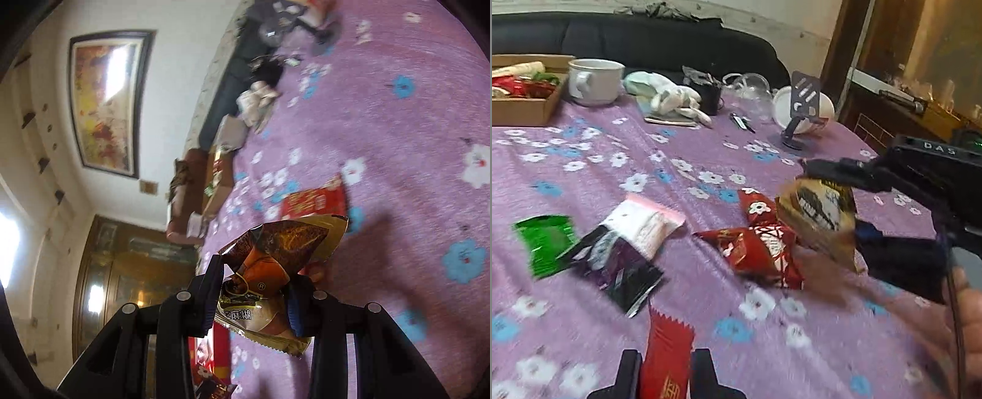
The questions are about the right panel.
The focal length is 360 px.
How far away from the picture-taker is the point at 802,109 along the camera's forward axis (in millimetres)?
563

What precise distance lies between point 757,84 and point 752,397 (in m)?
0.577

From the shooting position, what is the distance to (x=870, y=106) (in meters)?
1.421

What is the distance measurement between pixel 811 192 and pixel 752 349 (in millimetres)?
107

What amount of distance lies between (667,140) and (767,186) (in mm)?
136

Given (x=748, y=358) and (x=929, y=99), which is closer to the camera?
(x=748, y=358)

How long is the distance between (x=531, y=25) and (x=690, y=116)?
117.3 centimetres

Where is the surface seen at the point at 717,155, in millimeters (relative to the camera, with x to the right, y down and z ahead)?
(-24, -57, 457)

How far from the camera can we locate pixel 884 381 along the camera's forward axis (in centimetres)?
22.0

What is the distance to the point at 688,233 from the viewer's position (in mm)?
293

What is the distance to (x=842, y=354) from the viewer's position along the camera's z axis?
231mm

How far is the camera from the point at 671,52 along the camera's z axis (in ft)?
4.766

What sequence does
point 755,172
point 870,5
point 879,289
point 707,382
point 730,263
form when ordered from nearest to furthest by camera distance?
point 707,382 → point 730,263 → point 879,289 → point 755,172 → point 870,5

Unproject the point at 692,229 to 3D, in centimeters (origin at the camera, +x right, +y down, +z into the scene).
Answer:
(-3.7, 2.5, 30.0)

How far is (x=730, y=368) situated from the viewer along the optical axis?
194 mm

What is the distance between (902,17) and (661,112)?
1501mm

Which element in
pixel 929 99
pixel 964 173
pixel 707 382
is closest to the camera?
pixel 707 382

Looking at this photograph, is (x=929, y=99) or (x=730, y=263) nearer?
(x=730, y=263)

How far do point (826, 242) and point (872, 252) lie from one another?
2.15 inches

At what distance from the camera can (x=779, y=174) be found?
0.463 meters

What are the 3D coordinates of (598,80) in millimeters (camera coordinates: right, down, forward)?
(-196, -185, 487)

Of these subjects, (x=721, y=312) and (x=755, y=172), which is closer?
(x=721, y=312)

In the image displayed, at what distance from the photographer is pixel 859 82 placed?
143.5 centimetres
